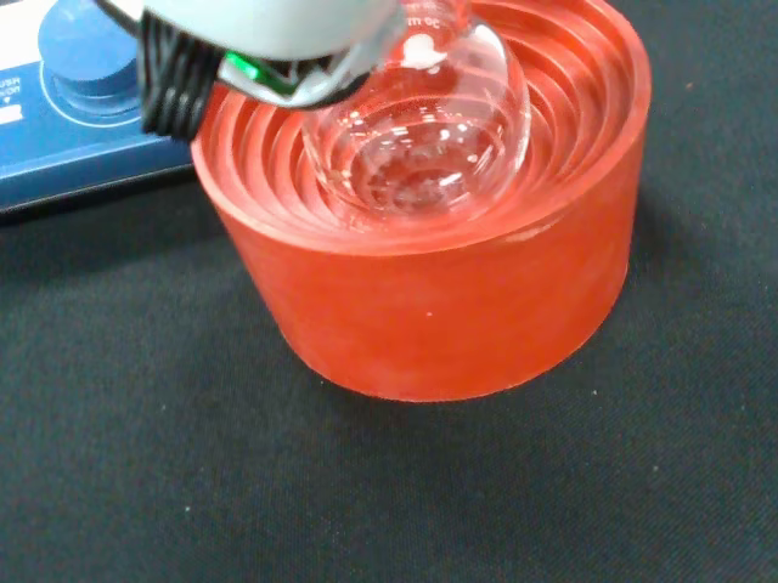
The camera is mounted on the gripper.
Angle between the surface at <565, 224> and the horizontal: 90 deg
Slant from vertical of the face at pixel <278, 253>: 1 deg
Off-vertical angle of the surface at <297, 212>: 48 deg
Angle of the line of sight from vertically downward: 40 deg
